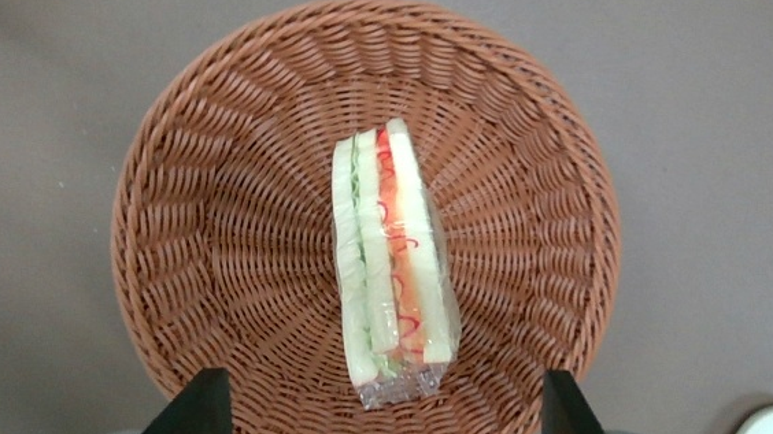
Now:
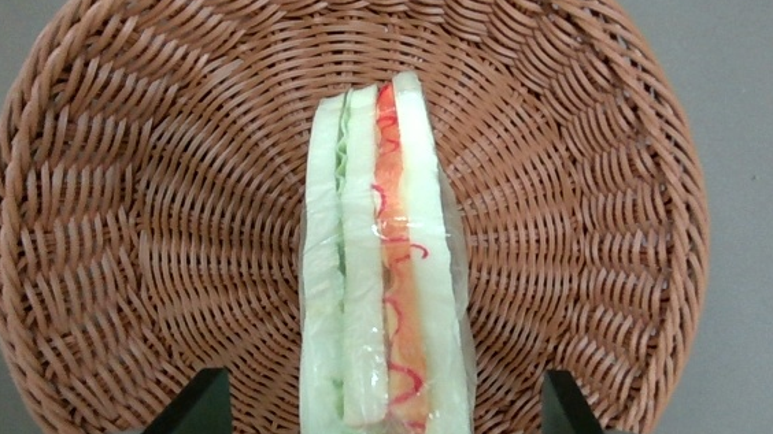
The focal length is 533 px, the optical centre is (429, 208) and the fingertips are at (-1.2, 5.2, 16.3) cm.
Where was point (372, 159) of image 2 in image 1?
[376, 183]
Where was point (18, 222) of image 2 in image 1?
[136, 246]
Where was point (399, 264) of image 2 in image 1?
[400, 253]
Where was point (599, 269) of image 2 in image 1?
[550, 247]
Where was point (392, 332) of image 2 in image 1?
[398, 295]
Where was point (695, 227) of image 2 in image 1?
[607, 212]
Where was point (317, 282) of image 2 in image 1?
[347, 269]
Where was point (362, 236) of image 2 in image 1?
[374, 236]
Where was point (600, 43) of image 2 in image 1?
[528, 90]
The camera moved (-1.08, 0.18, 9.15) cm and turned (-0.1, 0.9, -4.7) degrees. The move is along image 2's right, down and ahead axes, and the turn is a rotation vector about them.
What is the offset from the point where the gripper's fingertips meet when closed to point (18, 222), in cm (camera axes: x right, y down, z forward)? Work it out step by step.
In image 1: (136, 246)
Lens distortion: small
With the camera's turn undone = (136, 246) rotated by (0.1, -0.9, 4.7) degrees = (123, 221)
Parallax in x = 123 - 18 = 105 px
Pixels from centre = 123 - 429 = -306 px
Depth = (focal length * move right - pixels from centre * move ahead) / parallax = (533 * (-1.08) - (-306) * 9.15) / 105 = (-575.64 - (-2799.9)) / 105 = 2224.26 / 105 = 21.2 cm
Right of the camera = (x - centre x) * depth / focal length = (18 - 429) * 21.2 / 533 = -16.3 cm
Down from the camera = (y - centre y) * depth / focal length = (222 - 208) * 21.2 / 533 = 0.6 cm
Offset = (right, down, depth) - fingertips = (-16.3, 0.6, 21.2) - (-1.2, 5.2, 16.3) = (-15.1, -4.6, 4.9) cm
Between the fingers? no
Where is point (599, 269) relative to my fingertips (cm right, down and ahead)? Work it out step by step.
In image 1: (550, 247)
Lens distortion: small
With the camera's turn undone = (550, 247) rotated by (0.1, -0.9, 4.7) degrees = (538, 255)
Parallax in x = 538 - 599 = -61 px
Pixels from centre = 538 - 429 = 109 px
Depth = (focal length * move right - pixels from centre * move ahead) / parallax = (533 * (-1.08) - 109 * 9.15) / (-61) = (-575.64 - 997.35) / (-61) = -1572.99 / (-61) = 25.8 cm
Right of the camera = (x - centre x) * depth / focal length = (599 - 429) * 25.8 / 533 = 8.2 cm
Down from the camera = (y - centre y) * depth / focal length = (269 - 208) * 25.8 / 533 = 3.0 cm
Offset = (right, down, depth) - fingertips = (8.2, 3.0, 25.8) - (-1.2, 5.2, 16.3) = (9.4, -2.2, 9.5) cm
Between the fingers? no
